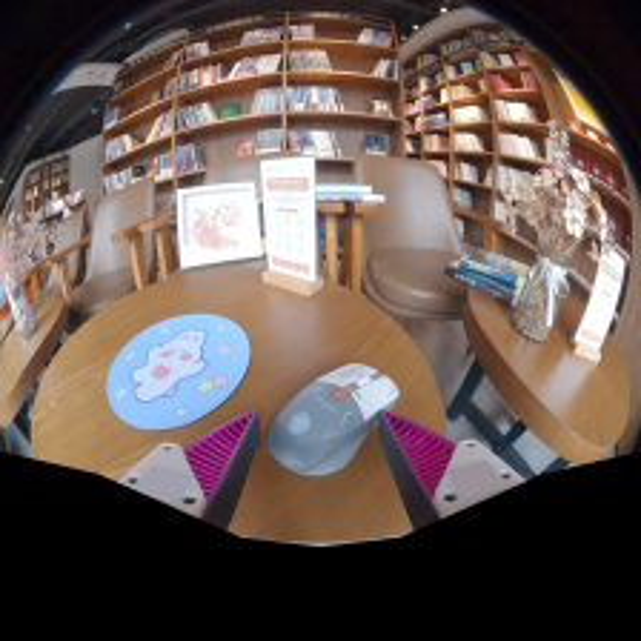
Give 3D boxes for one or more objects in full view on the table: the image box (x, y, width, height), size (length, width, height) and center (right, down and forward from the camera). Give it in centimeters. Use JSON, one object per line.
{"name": "gray computer mouse", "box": [266, 363, 135, 112], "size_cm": [11.1, 6.3, 3.5], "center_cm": [1.1, 8.0, 19.5]}

